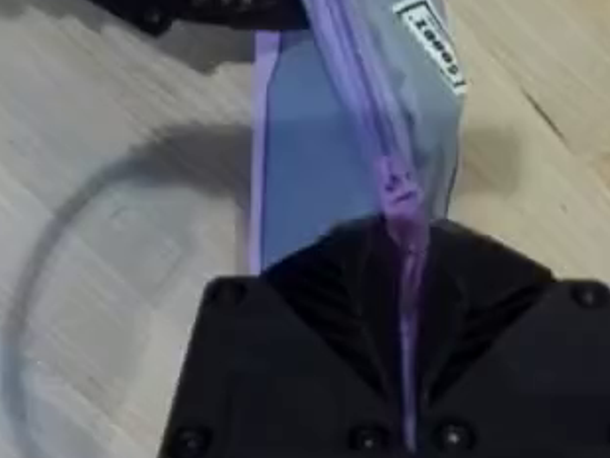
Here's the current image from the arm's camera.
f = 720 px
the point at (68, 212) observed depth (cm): 30.9
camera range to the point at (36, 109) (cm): 30.3
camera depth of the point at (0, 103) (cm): 30.2
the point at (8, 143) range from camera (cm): 30.4
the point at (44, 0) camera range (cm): 29.9
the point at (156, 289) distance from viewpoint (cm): 31.5
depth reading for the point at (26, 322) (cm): 31.2
